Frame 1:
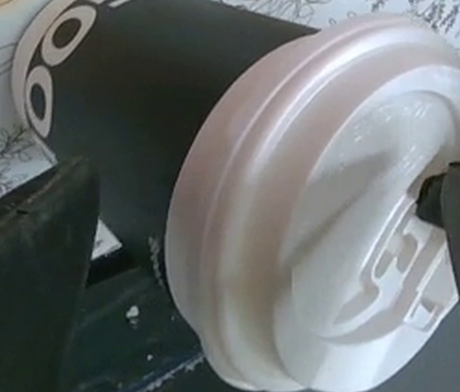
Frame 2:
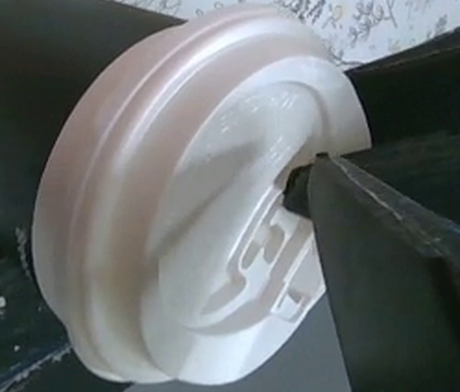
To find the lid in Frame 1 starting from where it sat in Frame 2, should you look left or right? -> right
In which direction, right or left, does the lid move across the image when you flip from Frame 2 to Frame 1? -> right
